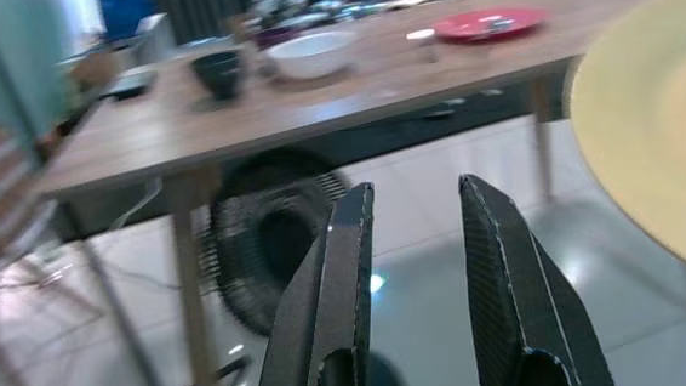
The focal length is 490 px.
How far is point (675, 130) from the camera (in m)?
0.192
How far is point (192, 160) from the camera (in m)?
0.573
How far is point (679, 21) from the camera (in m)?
0.231
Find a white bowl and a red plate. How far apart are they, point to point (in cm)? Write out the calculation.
White bowl: pixel (315, 55), depth ≈ 75.0 cm
Red plate: pixel (496, 22), depth ≈ 85.3 cm
Difference across the image ≈ 31.0 cm
Depth difference = 85.3 − 75.0 = 10.3 cm
Total distance = √(difference across the image² + depth difference²) = √(31.0² + 10.3²) = 32.7 cm
